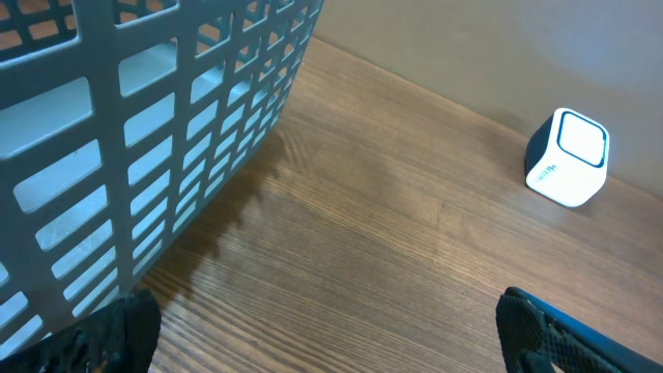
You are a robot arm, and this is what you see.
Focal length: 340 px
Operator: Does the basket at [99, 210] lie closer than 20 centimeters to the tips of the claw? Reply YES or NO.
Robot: YES
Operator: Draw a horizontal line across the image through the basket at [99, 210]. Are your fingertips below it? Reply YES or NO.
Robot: YES
